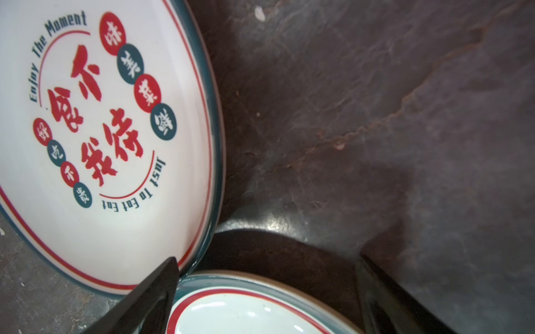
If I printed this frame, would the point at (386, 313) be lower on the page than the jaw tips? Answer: Yes.
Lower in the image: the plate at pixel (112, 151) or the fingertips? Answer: The fingertips are lower in the image.
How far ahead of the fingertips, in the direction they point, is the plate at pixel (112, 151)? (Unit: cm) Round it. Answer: It's 4 centimeters.
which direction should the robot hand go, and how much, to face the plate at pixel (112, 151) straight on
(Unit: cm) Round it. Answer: 9 centimeters to the left and 4 centimeters up to line up with the plate at pixel (112, 151).
